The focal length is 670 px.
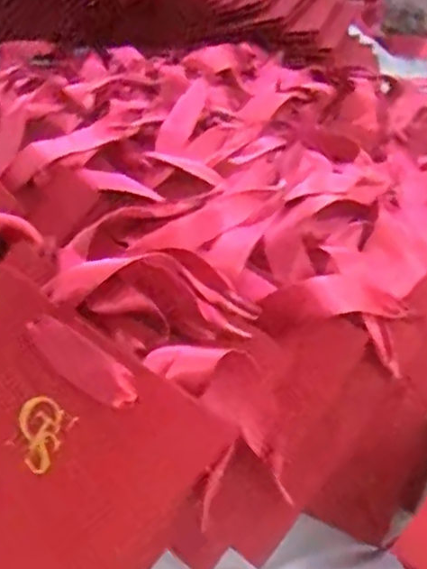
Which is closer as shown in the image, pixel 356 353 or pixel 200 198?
pixel 356 353

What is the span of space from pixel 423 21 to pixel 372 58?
106 mm

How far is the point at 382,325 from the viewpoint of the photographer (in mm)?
335

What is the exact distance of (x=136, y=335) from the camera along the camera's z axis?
318mm

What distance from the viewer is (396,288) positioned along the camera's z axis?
0.36 meters

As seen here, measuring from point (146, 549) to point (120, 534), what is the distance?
0.048ft

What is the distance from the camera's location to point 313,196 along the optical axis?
39.1cm

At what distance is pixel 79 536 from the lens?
29.8cm

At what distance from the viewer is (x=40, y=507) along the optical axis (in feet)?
0.95

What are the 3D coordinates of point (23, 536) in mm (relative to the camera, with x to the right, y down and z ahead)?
(-83, 110, 289)

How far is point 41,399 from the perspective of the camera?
0.985ft

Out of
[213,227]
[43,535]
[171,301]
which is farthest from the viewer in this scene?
[213,227]

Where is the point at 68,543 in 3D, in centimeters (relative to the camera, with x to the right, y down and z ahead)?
(-6.5, 11.5, 29.6)

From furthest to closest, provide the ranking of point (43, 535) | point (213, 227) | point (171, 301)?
point (213, 227), point (171, 301), point (43, 535)

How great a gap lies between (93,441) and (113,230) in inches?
4.92

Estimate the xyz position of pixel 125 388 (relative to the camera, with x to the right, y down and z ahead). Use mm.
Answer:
(-37, 43, 278)

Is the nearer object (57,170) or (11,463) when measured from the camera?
(11,463)

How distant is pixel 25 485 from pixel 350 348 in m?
0.16

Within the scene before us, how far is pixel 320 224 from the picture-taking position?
0.38 meters

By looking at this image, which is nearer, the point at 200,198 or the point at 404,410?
the point at 404,410

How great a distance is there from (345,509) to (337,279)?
114 mm

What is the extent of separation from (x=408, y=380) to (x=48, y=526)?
184mm

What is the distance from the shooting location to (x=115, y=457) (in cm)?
30.2
